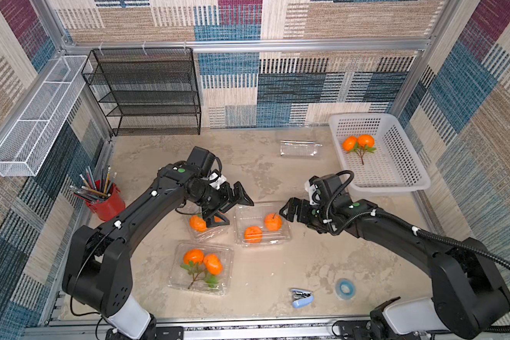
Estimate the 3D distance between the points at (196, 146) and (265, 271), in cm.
43.1
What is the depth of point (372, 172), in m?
1.077
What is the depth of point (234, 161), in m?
1.127
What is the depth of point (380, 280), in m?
0.848
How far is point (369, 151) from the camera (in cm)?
111.0
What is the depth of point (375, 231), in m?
0.589
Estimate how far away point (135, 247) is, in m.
0.495
